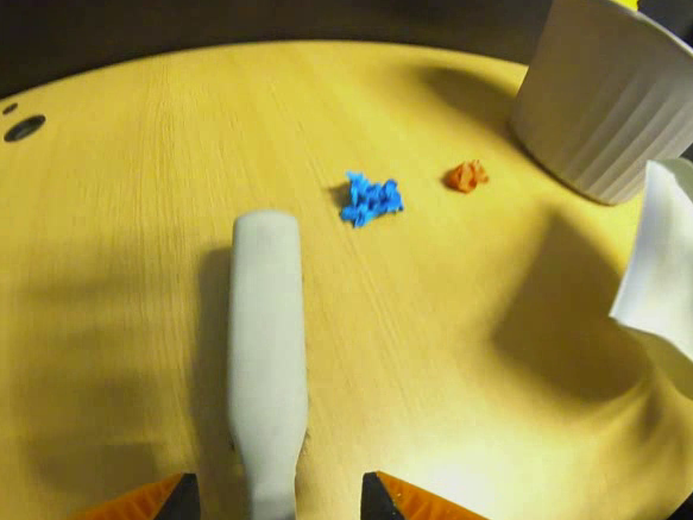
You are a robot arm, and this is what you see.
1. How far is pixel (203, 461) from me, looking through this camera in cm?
Pixel (203, 461) sits 16.0cm from the camera.
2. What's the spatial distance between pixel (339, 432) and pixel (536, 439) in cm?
The vector from pixel (339, 432) to pixel (536, 439) has a length of 13.2cm.
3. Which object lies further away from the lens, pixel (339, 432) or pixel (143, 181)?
Out of pixel (339, 432) and pixel (143, 181), the one further from the camera is pixel (143, 181).
